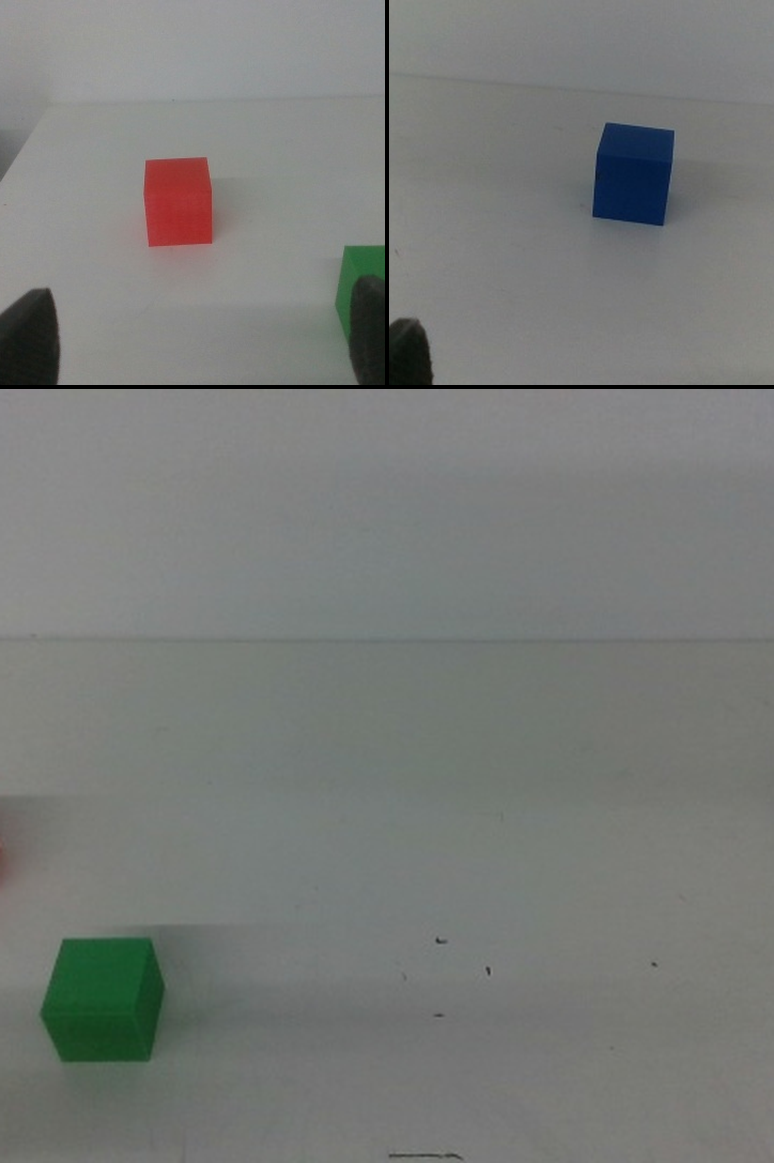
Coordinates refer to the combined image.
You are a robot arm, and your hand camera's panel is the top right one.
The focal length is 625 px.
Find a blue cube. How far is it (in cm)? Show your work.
Pixel: (634, 172)
Edge pixels: (626, 220), (638, 127)
Size in the image = sqrt((638 - 626)**2 + (220 - 127)**2) = 94 px
True size ~ 6.9 cm
Depth = focal length * true size / size in the image = 625 * 6.9 / 94 = 45.9 cm
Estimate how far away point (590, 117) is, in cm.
59.3
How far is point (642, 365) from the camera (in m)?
0.322
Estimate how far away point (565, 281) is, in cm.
37.8
